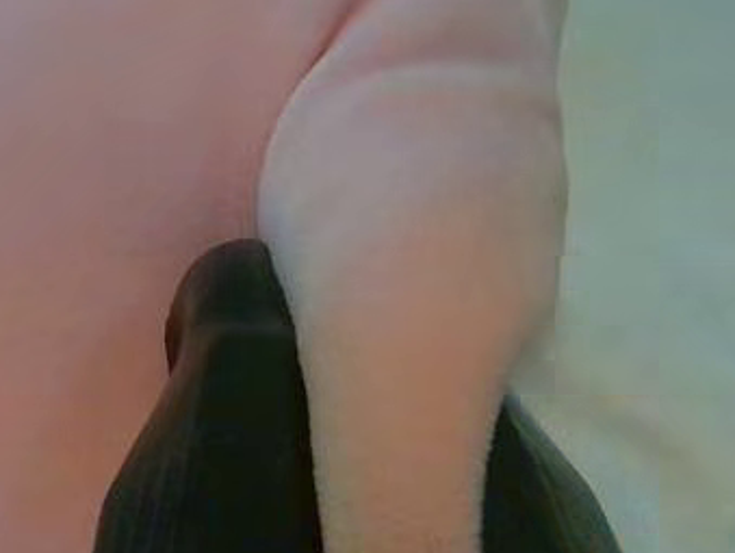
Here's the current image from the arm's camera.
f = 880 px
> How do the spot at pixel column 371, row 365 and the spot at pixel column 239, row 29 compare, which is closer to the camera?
the spot at pixel column 371, row 365
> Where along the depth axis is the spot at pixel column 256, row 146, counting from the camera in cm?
about 10.8 cm
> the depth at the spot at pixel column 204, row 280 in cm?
about 8.0 cm
